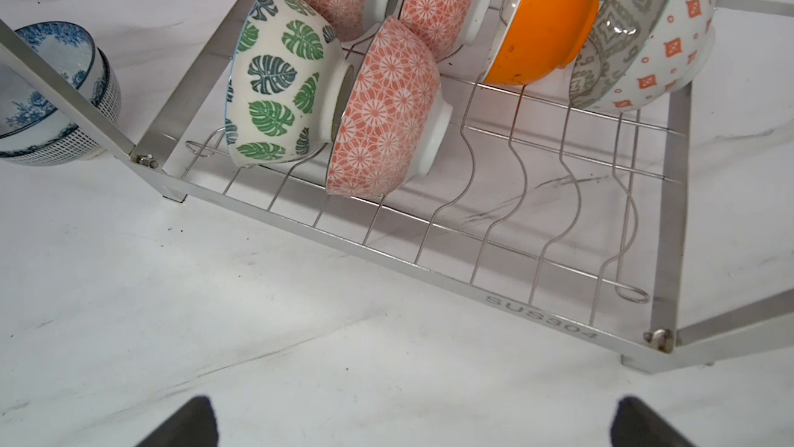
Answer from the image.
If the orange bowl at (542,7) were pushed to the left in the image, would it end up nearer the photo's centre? Yes.
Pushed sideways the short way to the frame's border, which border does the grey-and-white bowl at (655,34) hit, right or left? Right.
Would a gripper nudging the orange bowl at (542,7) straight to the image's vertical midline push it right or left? Left.
